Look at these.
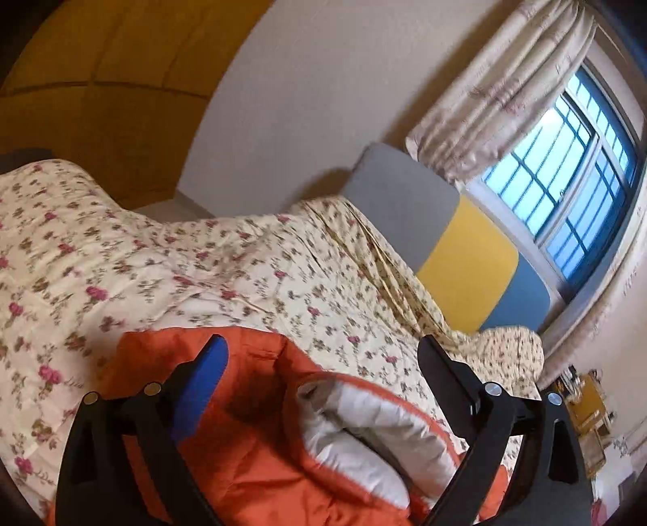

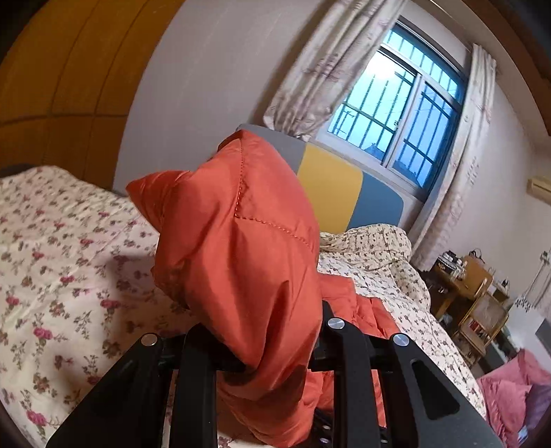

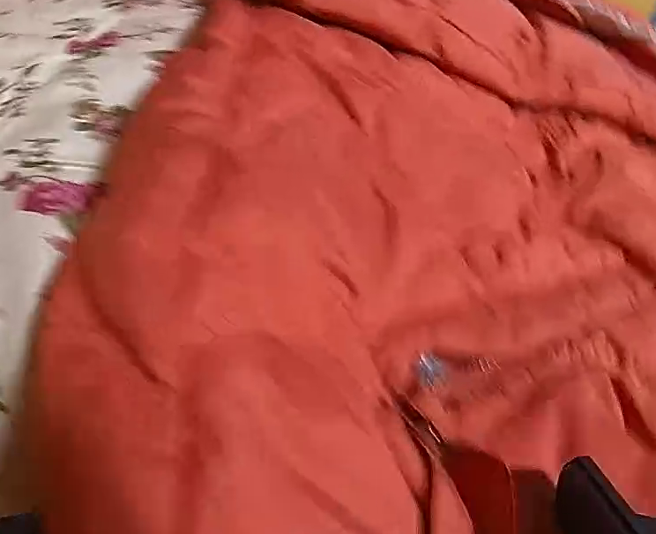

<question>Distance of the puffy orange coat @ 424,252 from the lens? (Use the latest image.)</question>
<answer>approximately 153 mm</answer>
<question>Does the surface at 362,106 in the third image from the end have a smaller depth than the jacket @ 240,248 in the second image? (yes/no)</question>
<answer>no</answer>
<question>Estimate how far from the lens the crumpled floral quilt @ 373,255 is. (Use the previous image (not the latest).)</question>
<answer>approximately 1178 mm</answer>
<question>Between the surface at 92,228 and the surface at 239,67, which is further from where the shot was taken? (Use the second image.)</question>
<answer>the surface at 239,67</answer>
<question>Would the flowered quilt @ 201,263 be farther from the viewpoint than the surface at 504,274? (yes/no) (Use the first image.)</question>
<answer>no</answer>
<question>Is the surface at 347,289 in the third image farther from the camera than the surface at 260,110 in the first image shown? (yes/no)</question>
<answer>no</answer>
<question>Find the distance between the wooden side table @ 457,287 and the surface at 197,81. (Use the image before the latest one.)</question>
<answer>approximately 2501 mm</answer>
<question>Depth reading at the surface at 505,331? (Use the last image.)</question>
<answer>approximately 143 mm</answer>
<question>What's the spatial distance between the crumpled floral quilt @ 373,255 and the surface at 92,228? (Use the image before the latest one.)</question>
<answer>approximately 1297 mm</answer>
